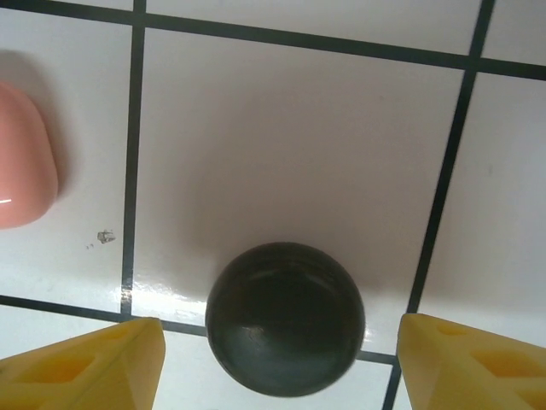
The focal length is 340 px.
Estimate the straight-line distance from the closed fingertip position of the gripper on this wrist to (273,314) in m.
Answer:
0.009

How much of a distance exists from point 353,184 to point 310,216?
0.017 meters

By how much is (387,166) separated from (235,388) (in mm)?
97

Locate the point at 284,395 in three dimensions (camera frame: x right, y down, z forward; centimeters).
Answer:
(0.4, 6.0, 10.8)

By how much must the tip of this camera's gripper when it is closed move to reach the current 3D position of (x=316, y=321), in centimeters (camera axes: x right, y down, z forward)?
(1.1, 0.0, 1.0)

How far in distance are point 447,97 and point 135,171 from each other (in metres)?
0.100

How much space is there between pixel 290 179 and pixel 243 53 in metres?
0.041

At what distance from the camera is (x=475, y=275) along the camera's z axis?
0.366 feet

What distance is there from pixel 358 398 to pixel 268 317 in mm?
55

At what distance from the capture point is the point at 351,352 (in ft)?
0.341

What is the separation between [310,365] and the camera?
0.103 metres

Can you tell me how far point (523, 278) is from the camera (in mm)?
111

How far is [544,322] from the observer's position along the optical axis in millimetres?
114

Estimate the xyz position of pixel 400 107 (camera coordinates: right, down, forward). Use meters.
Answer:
(0.039, -0.031, 0.101)

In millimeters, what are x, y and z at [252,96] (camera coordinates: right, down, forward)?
(-6, -34, 103)

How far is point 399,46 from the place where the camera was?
98 mm

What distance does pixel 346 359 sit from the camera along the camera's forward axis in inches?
4.09

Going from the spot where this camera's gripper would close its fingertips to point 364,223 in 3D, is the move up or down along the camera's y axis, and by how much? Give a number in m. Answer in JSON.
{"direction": "up", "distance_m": 0.030}

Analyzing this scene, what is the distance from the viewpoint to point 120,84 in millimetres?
104

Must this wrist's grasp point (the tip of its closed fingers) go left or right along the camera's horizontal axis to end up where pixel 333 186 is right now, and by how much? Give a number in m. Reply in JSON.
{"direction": "right", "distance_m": 0.017}

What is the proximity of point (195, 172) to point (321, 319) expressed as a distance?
0.061 m

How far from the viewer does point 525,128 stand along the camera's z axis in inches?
3.97
